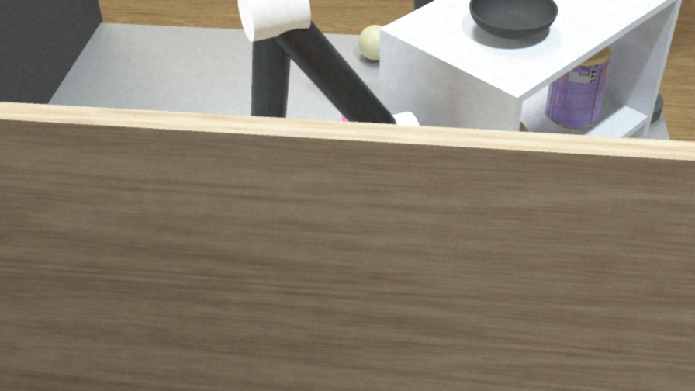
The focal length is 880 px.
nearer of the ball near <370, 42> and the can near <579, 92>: The can
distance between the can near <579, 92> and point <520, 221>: 61 centimeters
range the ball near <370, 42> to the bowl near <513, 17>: 66 centimeters
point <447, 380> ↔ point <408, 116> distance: 39 centimeters
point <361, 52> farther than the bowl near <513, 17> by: 66 centimeters
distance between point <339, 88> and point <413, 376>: 35 centimeters
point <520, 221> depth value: 61 centimeters
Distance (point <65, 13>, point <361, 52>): 57 centimeters
